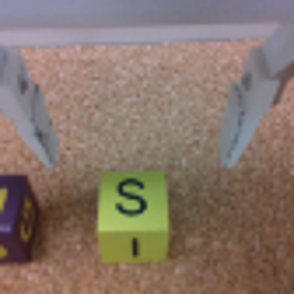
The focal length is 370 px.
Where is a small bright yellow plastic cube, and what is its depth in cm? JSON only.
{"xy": [134, 222], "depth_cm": 17.4}
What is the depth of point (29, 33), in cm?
31.7
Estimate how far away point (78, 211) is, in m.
0.22
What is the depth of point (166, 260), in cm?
19.8
